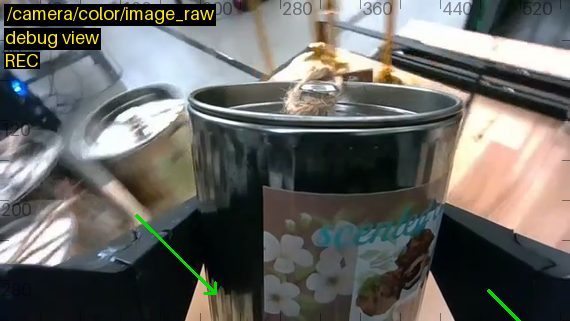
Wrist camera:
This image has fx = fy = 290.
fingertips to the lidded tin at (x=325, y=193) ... 5.1 centimetres
